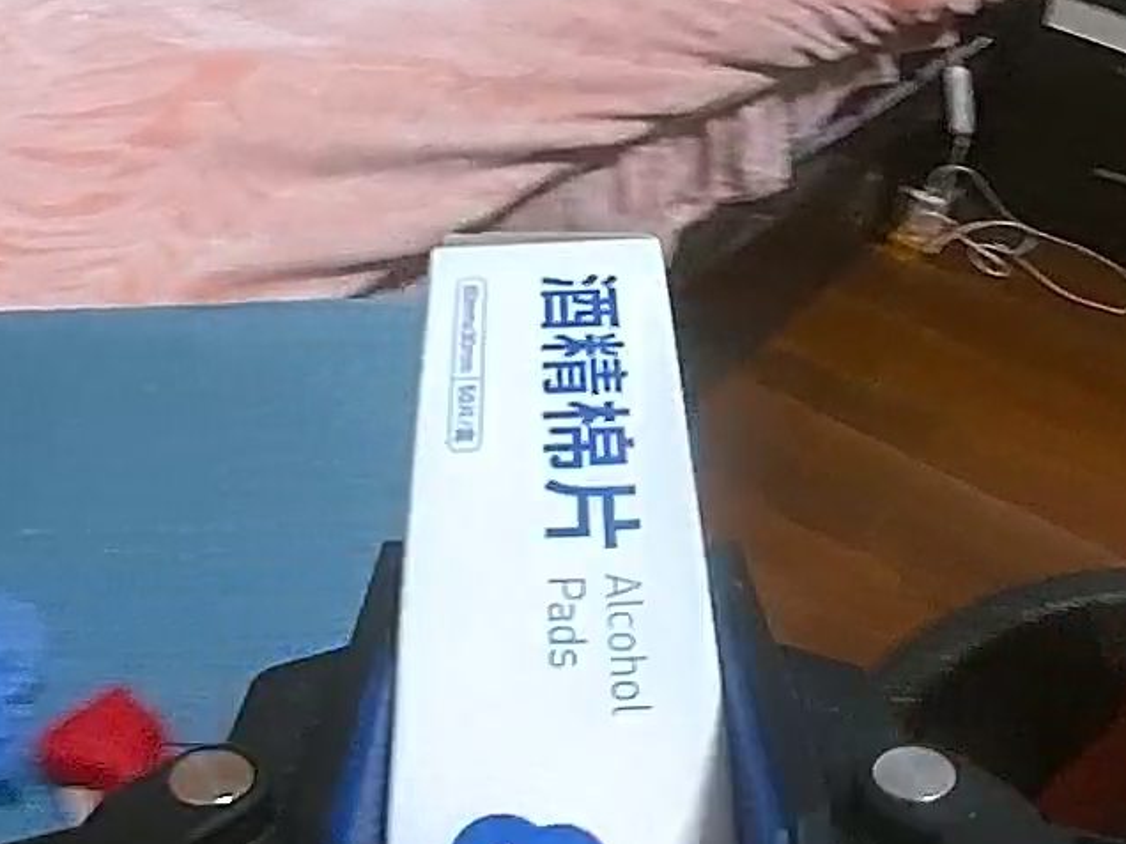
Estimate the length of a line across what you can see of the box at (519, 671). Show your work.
Actual size ≈ 3.0 cm
Endpoints: (393, 671), (721, 671)
Apparent size = 721 − 393 = 328 px
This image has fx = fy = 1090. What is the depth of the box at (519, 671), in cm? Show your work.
Depth = focal length × actual size / apparent size = 1090 × 3.0 / 328 = 10.0 cm
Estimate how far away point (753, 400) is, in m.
1.323
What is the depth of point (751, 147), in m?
1.185
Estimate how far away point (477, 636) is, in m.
0.098
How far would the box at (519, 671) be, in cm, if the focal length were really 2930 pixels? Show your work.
Depth = focal length × actual size / apparent size = 2930 × 3.0 / 328 = 26.8 cm
